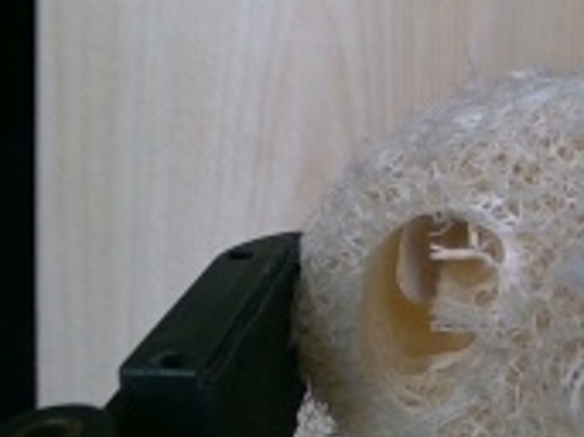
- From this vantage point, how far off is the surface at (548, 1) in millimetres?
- Approx. 169 mm
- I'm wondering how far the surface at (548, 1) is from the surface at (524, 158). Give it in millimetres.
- Approx. 118 mm
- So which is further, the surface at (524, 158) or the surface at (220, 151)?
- The surface at (220, 151)
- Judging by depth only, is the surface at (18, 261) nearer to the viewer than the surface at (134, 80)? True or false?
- False
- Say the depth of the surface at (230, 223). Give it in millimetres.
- Approx. 189 mm
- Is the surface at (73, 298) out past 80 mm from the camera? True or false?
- True
